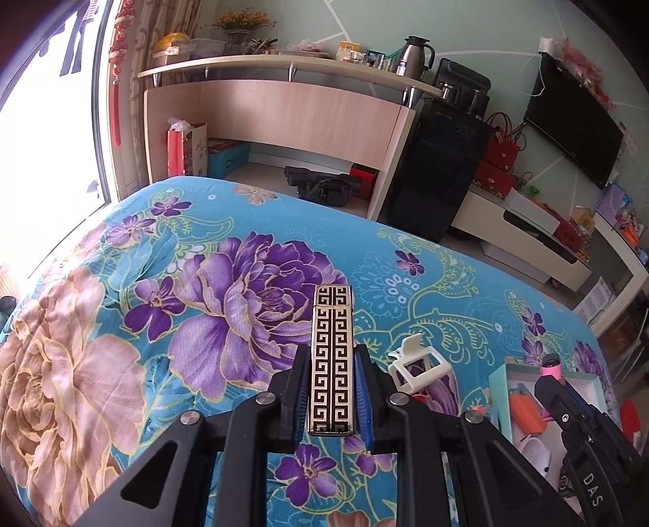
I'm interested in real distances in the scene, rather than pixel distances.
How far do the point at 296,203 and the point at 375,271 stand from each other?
17.7 centimetres

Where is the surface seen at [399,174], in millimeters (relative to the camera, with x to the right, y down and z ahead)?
(359, -570, 1154)

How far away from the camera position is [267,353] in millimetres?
207

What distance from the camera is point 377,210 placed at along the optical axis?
961 mm

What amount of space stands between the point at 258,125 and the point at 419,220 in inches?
41.51

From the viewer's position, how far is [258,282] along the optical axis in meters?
0.257

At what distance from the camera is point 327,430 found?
9.2 cm

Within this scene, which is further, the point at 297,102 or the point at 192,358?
the point at 297,102

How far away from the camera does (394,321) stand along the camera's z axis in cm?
25.7

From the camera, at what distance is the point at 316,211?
376 millimetres

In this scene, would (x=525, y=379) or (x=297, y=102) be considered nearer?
(x=525, y=379)

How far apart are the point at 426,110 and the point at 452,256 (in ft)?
3.097

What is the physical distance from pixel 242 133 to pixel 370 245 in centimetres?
136.4

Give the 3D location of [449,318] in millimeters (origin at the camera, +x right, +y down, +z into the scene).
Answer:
(146, 40, 277)

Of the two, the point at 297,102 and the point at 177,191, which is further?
the point at 297,102

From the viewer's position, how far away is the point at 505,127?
38.06 inches

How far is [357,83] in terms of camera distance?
42.67 inches
